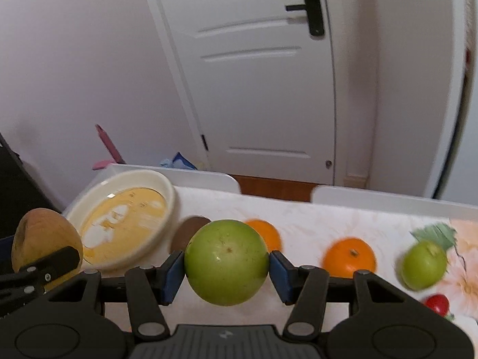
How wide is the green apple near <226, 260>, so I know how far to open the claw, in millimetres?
44 millimetres, roughly.
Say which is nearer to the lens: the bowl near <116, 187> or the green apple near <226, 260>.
The green apple is closest.
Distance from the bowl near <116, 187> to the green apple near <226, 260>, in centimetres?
38.3 centimetres
